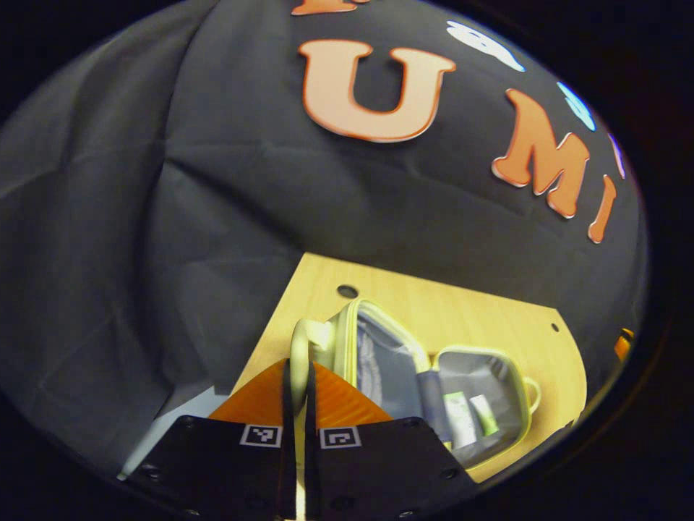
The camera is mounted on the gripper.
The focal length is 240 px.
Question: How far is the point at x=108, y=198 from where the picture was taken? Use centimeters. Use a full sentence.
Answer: The z-distance from the camera to the point at x=108, y=198 is 26.9 centimeters.

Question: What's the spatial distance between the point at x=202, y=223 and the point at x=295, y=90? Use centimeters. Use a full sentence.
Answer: The vector from the point at x=202, y=223 to the point at x=295, y=90 has a length of 44.8 centimeters.

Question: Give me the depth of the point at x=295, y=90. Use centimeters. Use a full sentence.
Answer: The estimated depth of the point at x=295, y=90 from the camera is 37.3 centimeters.

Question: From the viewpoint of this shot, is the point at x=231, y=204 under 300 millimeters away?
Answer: no

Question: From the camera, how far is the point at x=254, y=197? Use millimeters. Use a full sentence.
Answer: The distance between the lens and the point at x=254, y=197 is 536 millimeters.

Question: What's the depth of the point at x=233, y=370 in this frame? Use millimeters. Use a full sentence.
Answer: The camera sees the point at x=233, y=370 at a depth of 791 millimeters.

